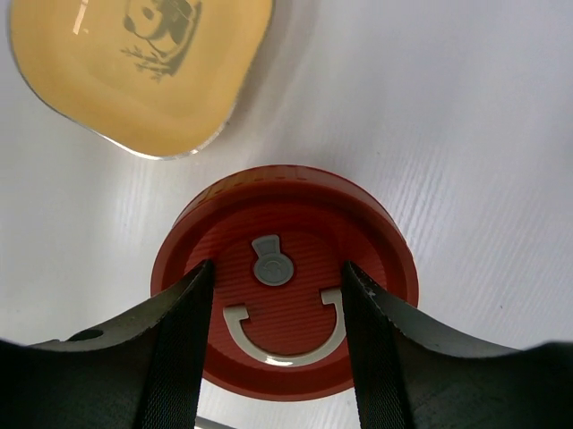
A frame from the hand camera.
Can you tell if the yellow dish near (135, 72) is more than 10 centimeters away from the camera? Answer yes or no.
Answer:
Yes.
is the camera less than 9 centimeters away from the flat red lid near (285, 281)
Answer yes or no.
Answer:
No.
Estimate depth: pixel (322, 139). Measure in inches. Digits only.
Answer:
9.2
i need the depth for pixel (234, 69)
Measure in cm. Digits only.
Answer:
21.7
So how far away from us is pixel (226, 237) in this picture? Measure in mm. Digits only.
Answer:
143
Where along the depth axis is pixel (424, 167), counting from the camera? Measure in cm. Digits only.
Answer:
23.3
